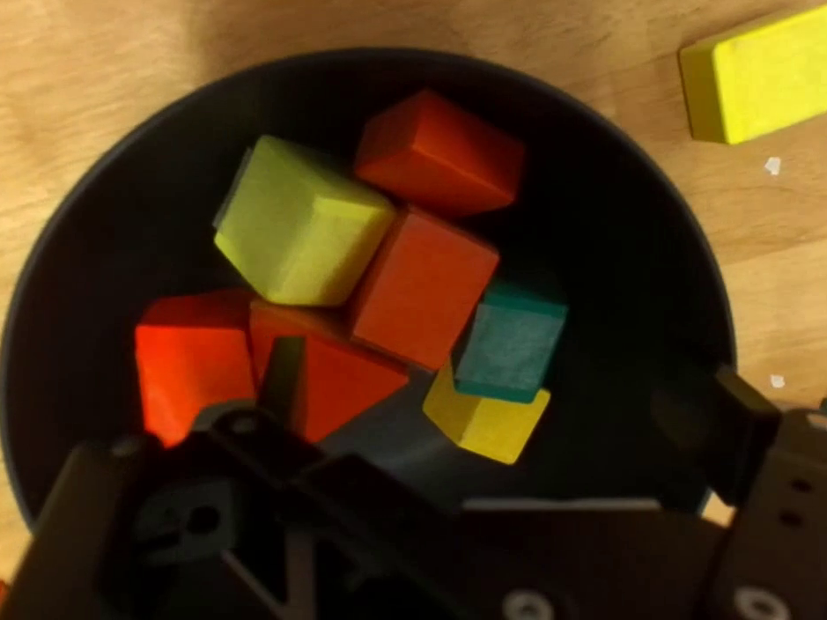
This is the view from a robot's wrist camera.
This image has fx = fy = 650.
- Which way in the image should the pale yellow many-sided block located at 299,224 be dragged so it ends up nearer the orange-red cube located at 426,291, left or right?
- right
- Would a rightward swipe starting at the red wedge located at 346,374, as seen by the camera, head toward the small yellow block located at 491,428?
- yes
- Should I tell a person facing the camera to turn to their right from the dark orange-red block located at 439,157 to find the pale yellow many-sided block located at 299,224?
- yes
